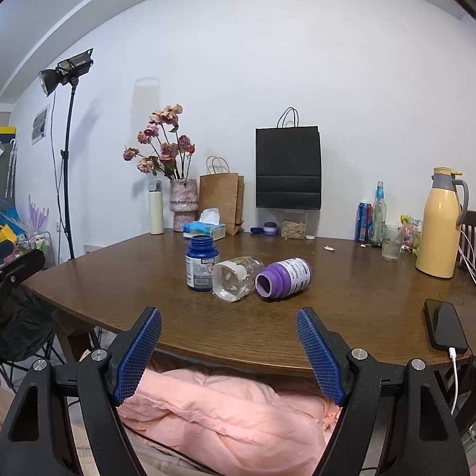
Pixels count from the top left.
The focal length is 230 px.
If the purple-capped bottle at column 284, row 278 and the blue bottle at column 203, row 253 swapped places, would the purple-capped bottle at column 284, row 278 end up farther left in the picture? yes
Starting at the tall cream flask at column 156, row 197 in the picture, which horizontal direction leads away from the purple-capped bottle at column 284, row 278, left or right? left
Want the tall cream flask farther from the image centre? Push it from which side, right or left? right
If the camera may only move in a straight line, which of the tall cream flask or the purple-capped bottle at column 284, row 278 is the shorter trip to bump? the purple-capped bottle
